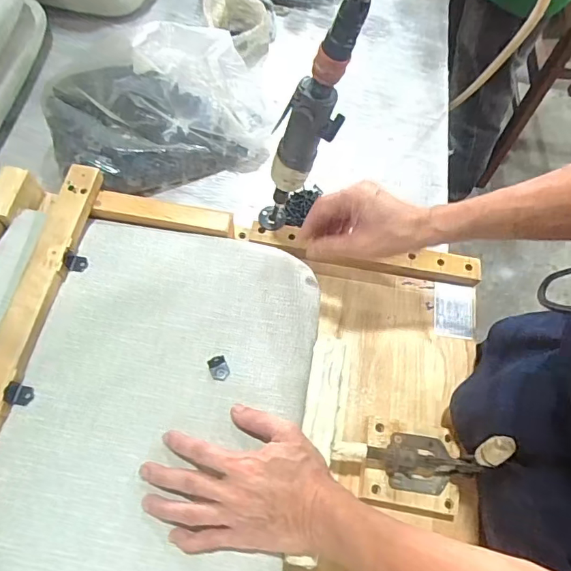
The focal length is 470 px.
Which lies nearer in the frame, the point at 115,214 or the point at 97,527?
the point at 97,527

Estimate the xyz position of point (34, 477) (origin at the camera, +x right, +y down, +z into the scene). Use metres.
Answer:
(-0.230, 0.176, 0.428)

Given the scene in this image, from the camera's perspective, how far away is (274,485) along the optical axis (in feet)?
1.30

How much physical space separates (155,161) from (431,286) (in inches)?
15.91

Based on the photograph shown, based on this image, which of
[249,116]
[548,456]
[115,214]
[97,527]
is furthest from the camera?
[249,116]

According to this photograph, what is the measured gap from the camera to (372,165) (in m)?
0.70

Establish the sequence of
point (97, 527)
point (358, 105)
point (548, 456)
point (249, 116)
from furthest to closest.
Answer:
point (358, 105)
point (249, 116)
point (97, 527)
point (548, 456)

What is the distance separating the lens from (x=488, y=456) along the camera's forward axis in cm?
40.5

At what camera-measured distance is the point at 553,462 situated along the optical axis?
14.65 inches

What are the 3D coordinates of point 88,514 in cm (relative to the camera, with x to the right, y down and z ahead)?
(-17.6, 20.5, 41.8)

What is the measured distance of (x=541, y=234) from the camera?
426mm

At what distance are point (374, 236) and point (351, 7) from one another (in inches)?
7.63

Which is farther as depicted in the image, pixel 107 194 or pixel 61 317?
pixel 107 194

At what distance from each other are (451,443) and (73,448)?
1.252 ft

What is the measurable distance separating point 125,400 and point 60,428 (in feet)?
0.21

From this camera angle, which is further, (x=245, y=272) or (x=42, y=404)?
(x=245, y=272)

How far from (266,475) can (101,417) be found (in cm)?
17.3

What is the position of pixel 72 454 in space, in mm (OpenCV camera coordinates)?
(-199, 158, 437)

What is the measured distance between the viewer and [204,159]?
65.7 centimetres

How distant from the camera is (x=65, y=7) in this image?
30.24 inches

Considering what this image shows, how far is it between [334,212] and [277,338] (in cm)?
14.5

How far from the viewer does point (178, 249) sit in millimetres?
542

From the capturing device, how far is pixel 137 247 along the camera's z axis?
1.761 feet
